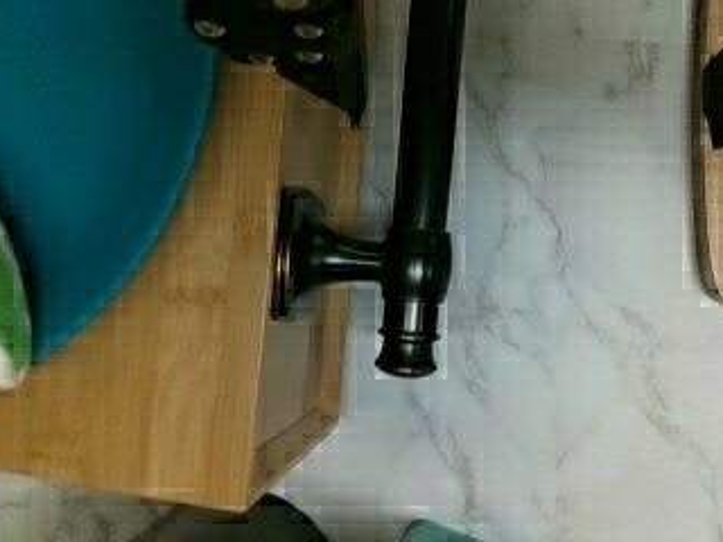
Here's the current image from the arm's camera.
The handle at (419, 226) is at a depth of 26.0 centimetres.
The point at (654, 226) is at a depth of 32.7 centimetres.
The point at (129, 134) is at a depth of 23.2 centimetres.
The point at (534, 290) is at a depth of 34.0 centimetres.
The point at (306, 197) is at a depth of 26.7 centimetres.
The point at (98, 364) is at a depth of 24.4 centimetres.
